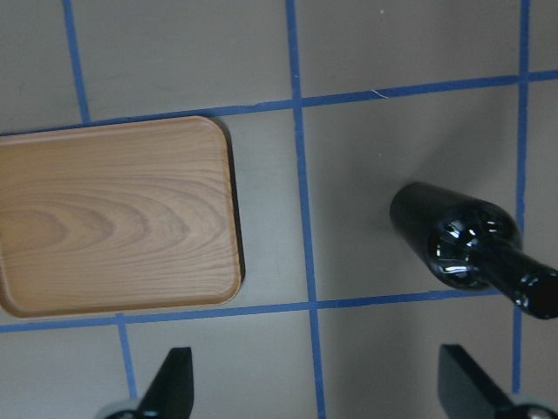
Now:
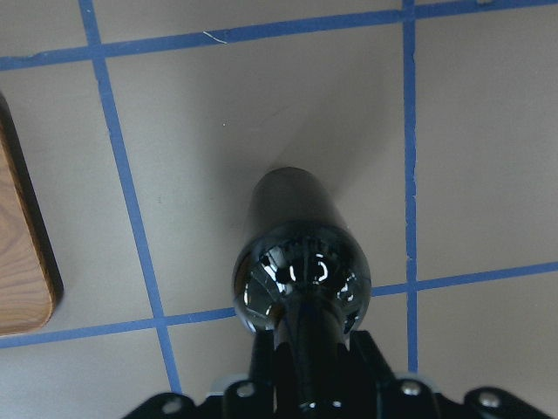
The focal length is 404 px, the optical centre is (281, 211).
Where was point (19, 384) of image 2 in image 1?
[199, 349]
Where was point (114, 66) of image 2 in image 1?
[307, 113]
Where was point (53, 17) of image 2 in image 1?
[271, 80]
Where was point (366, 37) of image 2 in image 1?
[490, 94]
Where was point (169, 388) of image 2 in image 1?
[312, 362]
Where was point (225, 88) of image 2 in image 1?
[383, 129]
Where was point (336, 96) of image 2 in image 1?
[465, 136]
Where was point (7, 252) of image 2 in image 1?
[211, 243]
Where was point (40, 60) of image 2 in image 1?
[257, 108]
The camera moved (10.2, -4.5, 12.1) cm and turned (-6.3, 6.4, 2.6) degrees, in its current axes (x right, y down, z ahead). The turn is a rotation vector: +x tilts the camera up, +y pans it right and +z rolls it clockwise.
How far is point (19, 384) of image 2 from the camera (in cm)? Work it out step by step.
Same point in image 1: (199, 349)
Lens distortion: small
Corrected for the turn = (199, 349) rotated by (6.3, -6.4, -2.6) degrees = (160, 309)
Parallax in x = 160 - 19 = 141 px
Pixels from centre = 160 - 281 = -121 px
Depth = (focal length * move right - pixels from centre * move ahead) / parallax = (404 * 10.2 - (-121) * 12.1) / 141 = (4120.8 - (-1464.1)) / 141 = 5584.9 / 141 = 39.6 cm
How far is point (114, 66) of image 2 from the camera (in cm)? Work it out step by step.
Same point in image 1: (307, 113)
Lens distortion: small
Corrected for the turn = (307, 113) rotated by (6.3, -6.4, -2.6) degrees = (256, 64)
Parallax in x = 256 - 114 = 142 px
Pixels from centre = 256 - 281 = -25 px
Depth = (focal length * move right - pixels from centre * move ahead) / parallax = (404 * 10.2 - (-25) * 12.1) / 142 = (4120.8 - (-302.5)) / 142 = 4423.3 / 142 = 31.2 cm
